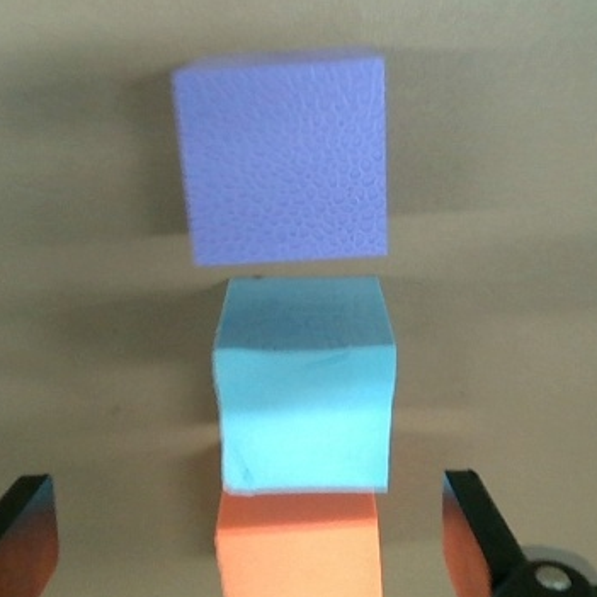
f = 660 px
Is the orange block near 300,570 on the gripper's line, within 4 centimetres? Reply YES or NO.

NO.

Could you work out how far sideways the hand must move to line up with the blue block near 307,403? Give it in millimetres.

Right 16 millimetres.

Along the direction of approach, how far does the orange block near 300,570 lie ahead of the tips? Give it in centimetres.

7.8 centimetres.

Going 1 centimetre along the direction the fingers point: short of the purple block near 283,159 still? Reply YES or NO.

YES.

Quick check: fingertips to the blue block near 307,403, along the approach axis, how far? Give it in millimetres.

55 millimetres.

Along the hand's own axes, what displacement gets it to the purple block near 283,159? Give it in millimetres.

Right 8 millimetres / up 81 millimetres / forward 32 millimetres.

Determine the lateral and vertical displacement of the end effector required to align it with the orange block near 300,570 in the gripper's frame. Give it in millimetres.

Right 14 millimetres / down 74 millimetres.

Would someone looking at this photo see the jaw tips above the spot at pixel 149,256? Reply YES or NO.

NO.

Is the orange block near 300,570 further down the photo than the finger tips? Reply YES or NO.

YES.

